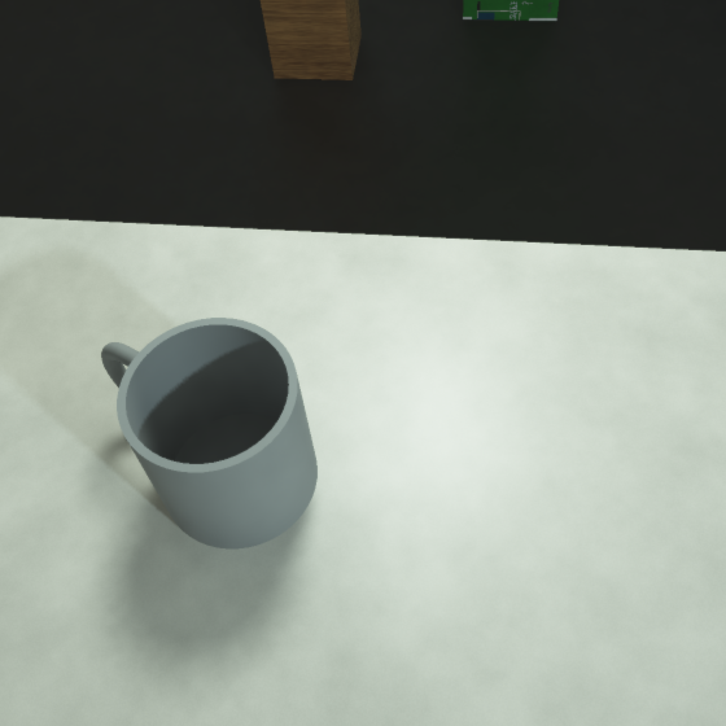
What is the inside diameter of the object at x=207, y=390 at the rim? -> 8 cm
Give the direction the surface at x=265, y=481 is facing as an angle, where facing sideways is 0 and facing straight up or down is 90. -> 0 degrees
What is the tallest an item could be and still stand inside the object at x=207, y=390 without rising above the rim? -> 9 cm
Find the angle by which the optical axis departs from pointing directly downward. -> 34 degrees
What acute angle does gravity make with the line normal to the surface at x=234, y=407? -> 89 degrees
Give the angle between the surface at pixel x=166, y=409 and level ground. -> 90 degrees
